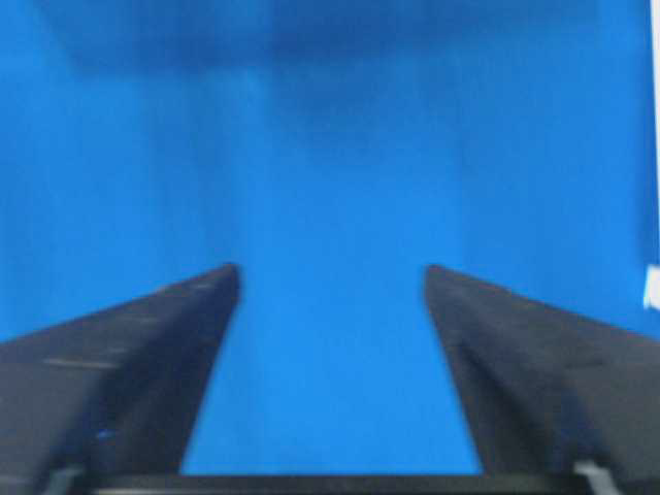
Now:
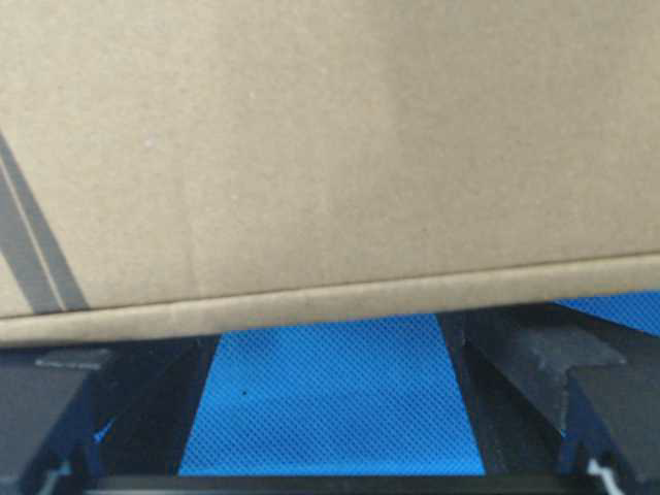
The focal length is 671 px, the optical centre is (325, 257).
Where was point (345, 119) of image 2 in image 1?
out of view
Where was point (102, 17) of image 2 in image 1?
out of view
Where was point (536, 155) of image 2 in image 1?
out of view
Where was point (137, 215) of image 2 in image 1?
out of view
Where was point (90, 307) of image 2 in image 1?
out of view
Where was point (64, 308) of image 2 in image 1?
out of view
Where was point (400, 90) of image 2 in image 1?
out of view
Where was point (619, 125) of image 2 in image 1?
out of view
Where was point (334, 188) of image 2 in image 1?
out of view
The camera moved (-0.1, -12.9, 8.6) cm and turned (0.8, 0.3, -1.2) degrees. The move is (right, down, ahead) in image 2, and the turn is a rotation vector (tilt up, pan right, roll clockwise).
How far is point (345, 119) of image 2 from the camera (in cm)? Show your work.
Same point in image 1: out of view, so can't triangulate
Depth by eye ≈ 8.1 cm
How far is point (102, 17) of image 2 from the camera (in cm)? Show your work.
Same point in image 1: out of view, so can't triangulate
Depth by eye ≈ 7.6 cm
